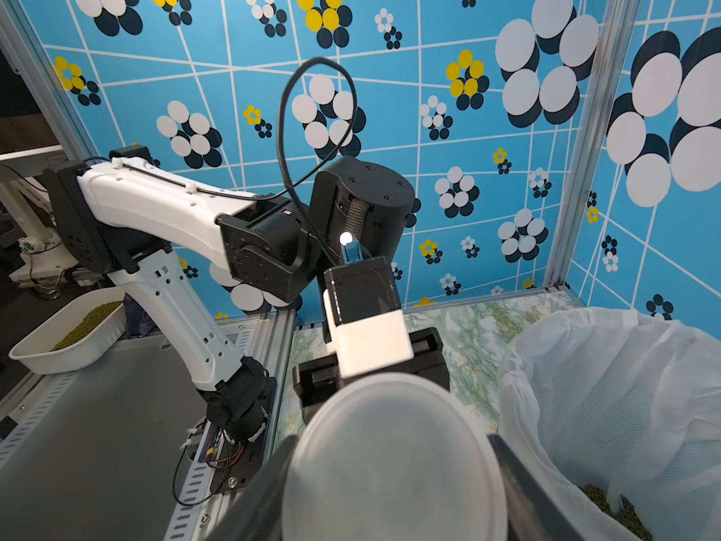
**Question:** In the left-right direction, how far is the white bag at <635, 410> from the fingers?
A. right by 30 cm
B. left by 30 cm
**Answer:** A.

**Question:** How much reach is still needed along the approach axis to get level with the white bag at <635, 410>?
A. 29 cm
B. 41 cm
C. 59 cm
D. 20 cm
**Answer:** D.

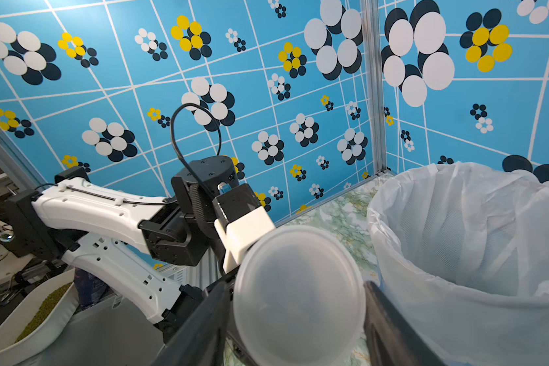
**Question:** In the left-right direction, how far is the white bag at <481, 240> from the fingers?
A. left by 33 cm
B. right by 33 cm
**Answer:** B.

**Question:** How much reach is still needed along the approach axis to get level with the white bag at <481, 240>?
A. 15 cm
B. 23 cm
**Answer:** B.

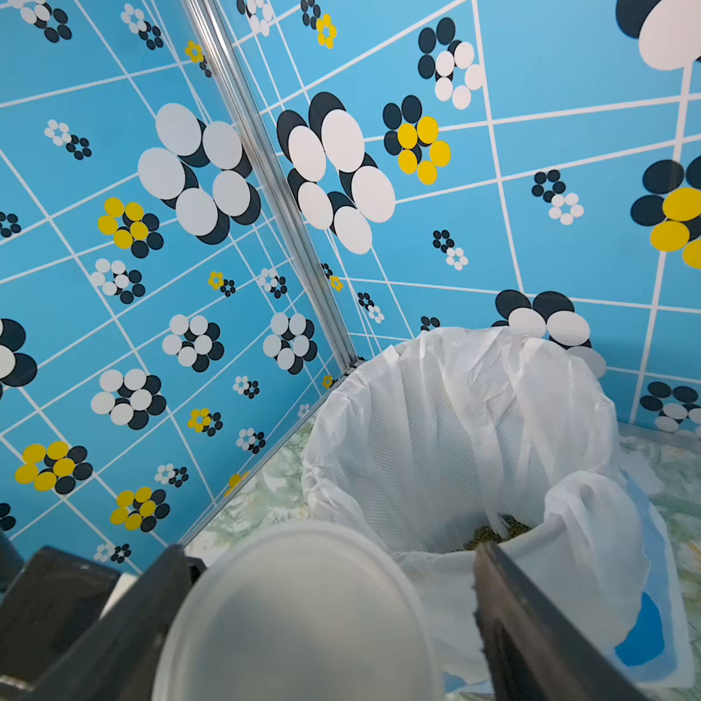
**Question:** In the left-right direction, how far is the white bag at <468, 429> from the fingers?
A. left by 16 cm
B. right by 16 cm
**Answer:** B.

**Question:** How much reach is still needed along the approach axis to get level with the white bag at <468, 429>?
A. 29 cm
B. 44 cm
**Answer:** A.

